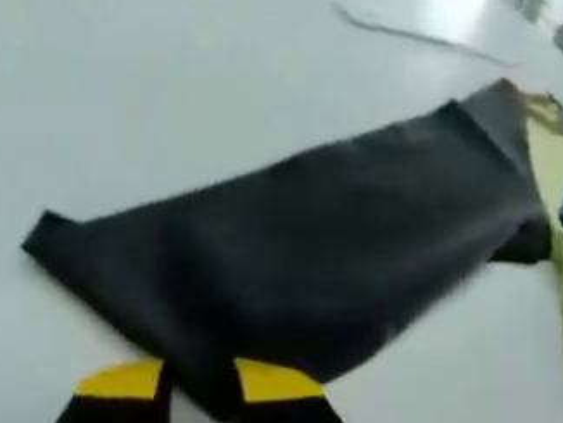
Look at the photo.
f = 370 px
point (142, 404) depth: 7.8 cm.
distance from the dark grey sleeve at (320, 240) to point (142, 404): 10.2 cm.
point (197, 95) farther than point (11, 340) by: 10.5 cm.
the dark grey sleeve at (320, 240) depth (from camera): 16.0 cm.
